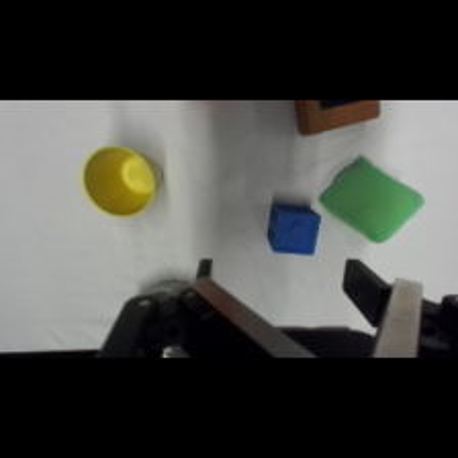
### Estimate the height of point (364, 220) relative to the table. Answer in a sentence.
Its height is 1.7 inches.

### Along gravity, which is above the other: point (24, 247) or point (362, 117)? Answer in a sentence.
Point (362, 117) is higher.

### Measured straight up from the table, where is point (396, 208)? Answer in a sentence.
Its height is 2.2 inches.

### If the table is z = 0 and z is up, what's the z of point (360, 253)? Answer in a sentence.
Its height is 0.0 inches.

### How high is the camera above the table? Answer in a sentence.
The camera is at 14.2 inches.

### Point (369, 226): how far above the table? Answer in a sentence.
It's 1.9 inches up.

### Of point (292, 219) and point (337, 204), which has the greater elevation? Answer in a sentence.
Point (292, 219) is higher.

